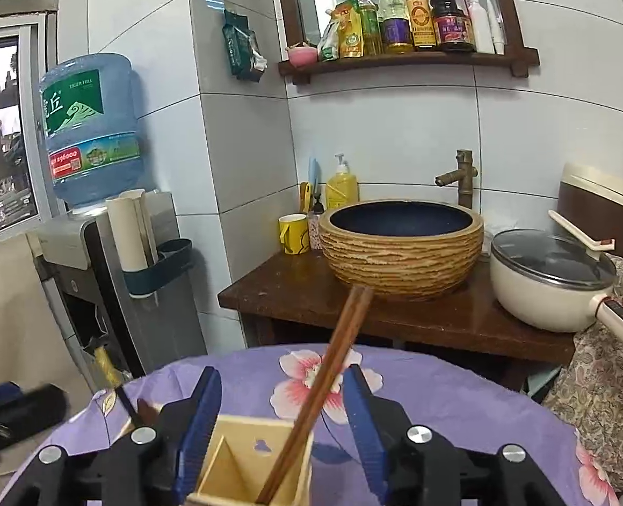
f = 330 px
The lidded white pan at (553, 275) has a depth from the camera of 43.5 centimetres.
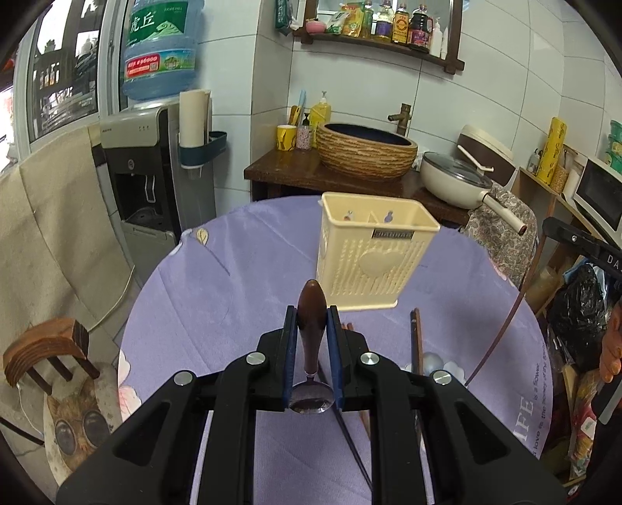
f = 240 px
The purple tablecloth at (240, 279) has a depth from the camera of 36.5 centimetres.
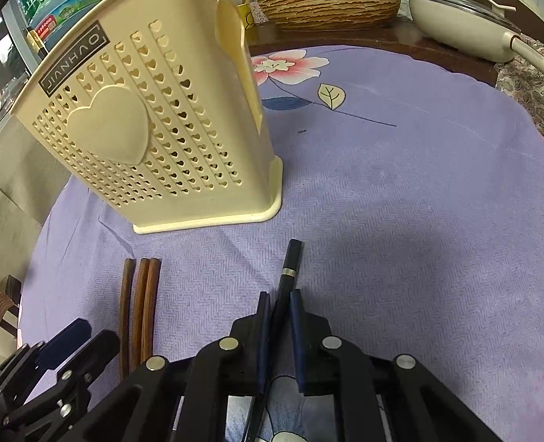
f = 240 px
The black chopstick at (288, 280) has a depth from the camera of 12.9 centimetres.
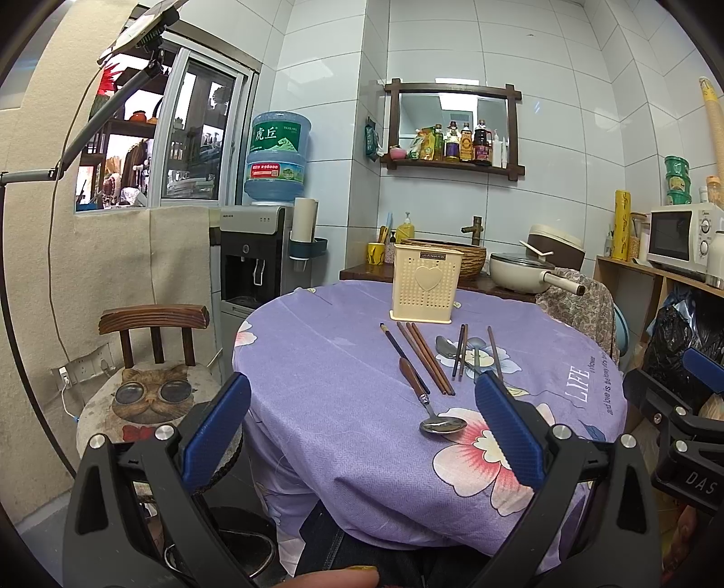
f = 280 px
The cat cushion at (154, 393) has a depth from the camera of 37.4 centimetres.
